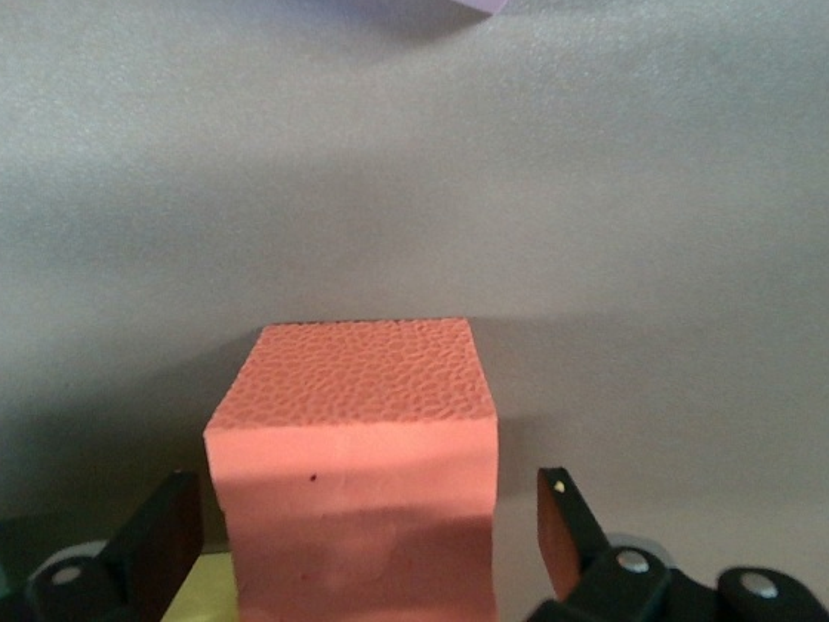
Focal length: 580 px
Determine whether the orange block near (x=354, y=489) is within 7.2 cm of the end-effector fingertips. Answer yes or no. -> Yes
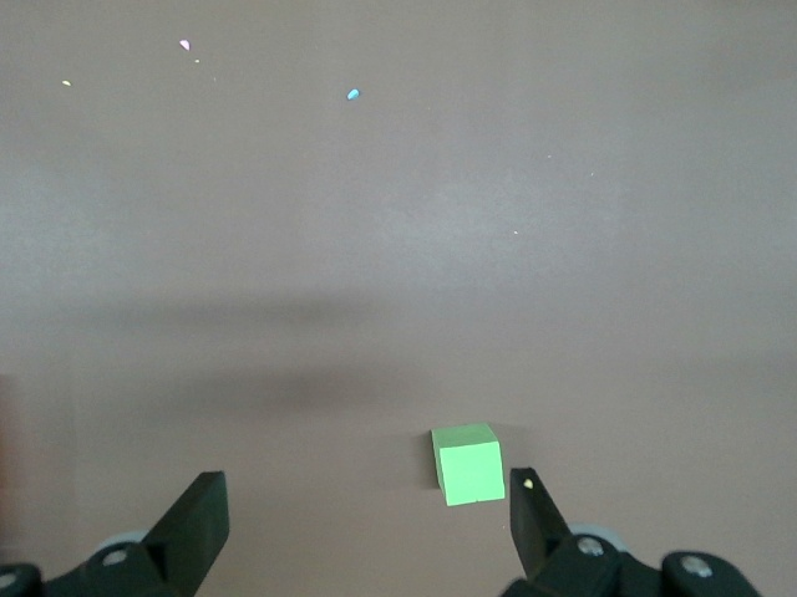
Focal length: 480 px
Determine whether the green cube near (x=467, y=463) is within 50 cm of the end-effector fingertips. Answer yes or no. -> Yes
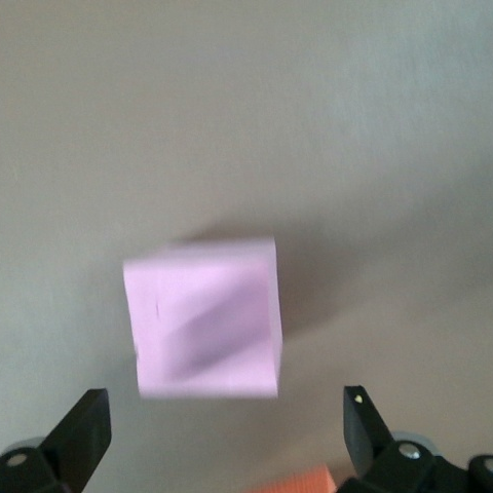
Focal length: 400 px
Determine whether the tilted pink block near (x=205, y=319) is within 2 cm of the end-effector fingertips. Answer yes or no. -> No
